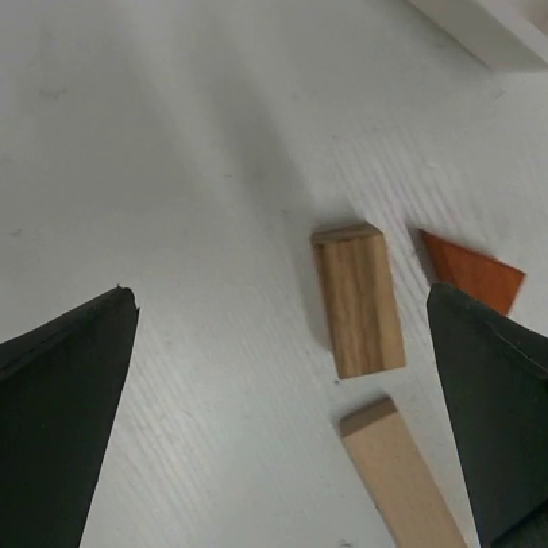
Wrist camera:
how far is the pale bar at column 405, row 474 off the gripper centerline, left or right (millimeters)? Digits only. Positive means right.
+55
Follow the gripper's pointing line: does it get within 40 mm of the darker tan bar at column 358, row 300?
No
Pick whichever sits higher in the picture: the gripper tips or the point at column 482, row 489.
The gripper tips
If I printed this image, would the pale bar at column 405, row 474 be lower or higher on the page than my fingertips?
Lower
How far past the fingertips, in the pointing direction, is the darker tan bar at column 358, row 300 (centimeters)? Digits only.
3.8
